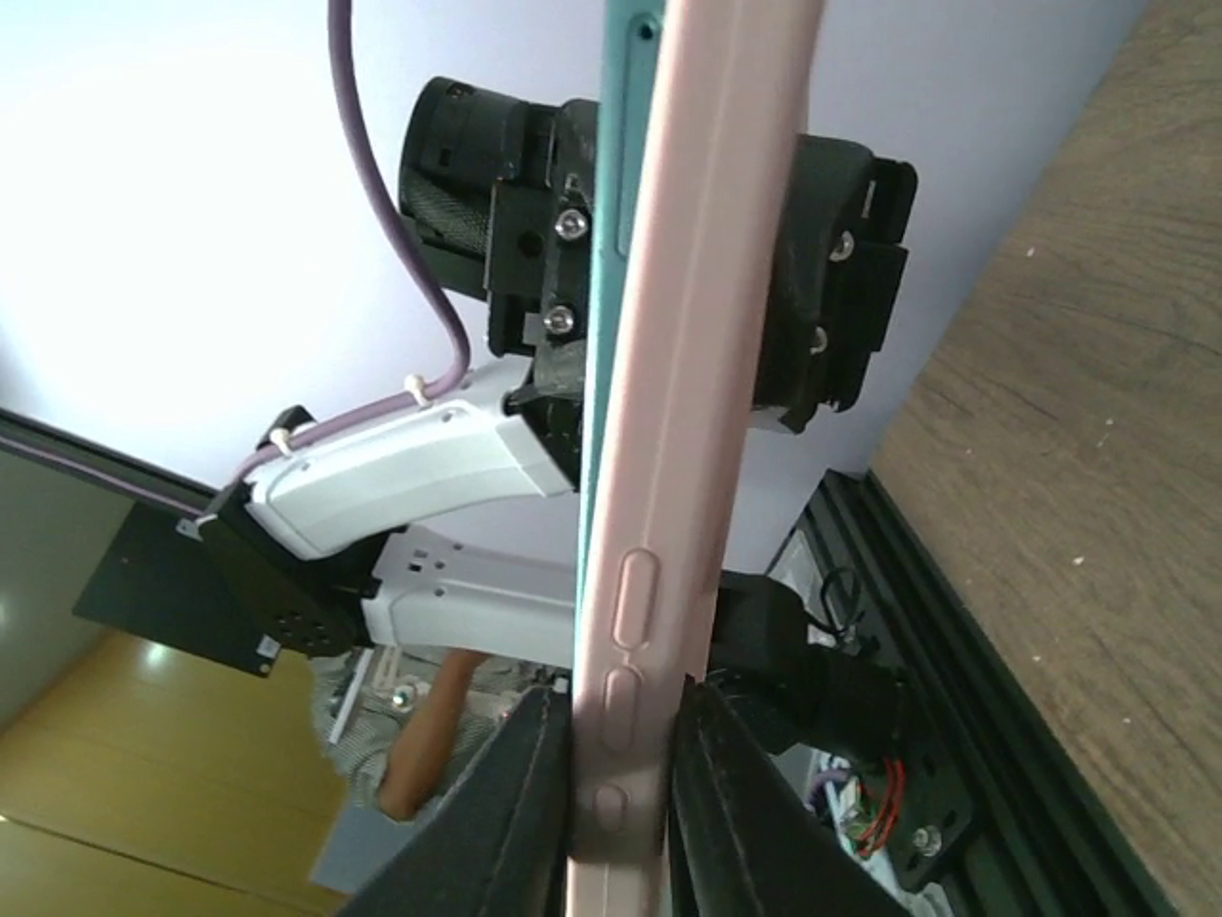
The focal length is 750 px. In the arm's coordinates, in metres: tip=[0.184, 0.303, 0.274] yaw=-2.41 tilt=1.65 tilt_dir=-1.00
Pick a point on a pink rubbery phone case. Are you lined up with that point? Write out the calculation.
Pink rubbery phone case: pixel (736, 56)
Going straight down, the gripper lands: right of the image
Error right in the image ≈ 0.072 m (measured parallel to the ground, though from here the point appears left of the landing spot)
Error up in the image ≈ -0.013 m
Image right, in the arm's axes = (cos(yaw), sin(yaw)) = (cos(-2.41), sin(-2.41)) = (-0.744, -0.668)
Image up, in the arm's axes = (-sin(yaw), cos(yaw)) = (0.668, -0.744)
Move = error right * image right + error up * image up = 0.072 * (-0.744, -0.668) + (-0.013) * (0.668, -0.744) = (-0.062, -0.038) m
New position = tip + move = (0.184, 0.303) + (-0.062, -0.038) = (0.122, 0.265) m
Distance to move = sqrt((-0.062)^2 + (-0.038)^2) = 0.073 m
Lined up (within 0.02 m)? 0.073 >= 0.02, so no
